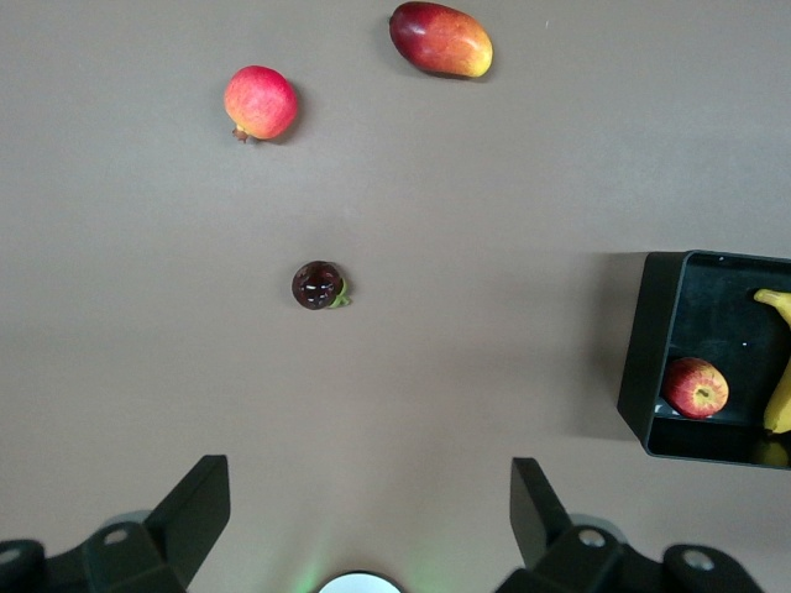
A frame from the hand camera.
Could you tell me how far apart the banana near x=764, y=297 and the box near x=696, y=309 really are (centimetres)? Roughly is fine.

8 cm

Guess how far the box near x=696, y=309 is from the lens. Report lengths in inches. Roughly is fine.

24 in

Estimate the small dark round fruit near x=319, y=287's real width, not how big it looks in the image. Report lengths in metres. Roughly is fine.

0.06 m

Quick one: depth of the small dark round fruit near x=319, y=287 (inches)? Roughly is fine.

23 in

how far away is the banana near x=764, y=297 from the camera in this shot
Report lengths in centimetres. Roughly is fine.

60 cm

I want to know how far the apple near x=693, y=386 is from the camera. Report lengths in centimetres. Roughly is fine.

57 cm

